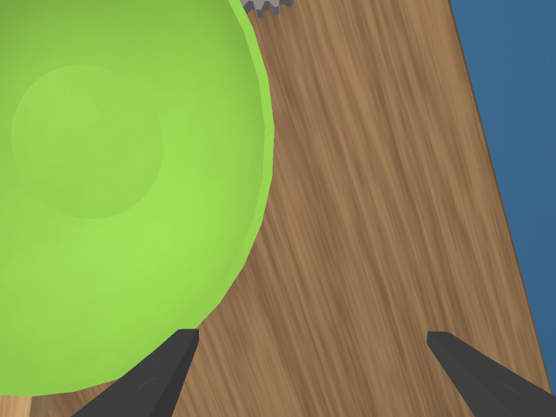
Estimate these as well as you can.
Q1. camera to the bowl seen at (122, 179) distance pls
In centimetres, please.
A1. 18.5 cm.

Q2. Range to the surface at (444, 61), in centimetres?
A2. 18.0 cm.

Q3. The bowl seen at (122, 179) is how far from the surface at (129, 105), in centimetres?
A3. 3.4 cm.

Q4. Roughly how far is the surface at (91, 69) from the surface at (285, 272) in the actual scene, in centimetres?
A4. 13.1 cm.

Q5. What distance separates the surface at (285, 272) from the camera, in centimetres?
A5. 19.4 cm.

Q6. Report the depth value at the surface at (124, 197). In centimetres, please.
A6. 18.6 cm.

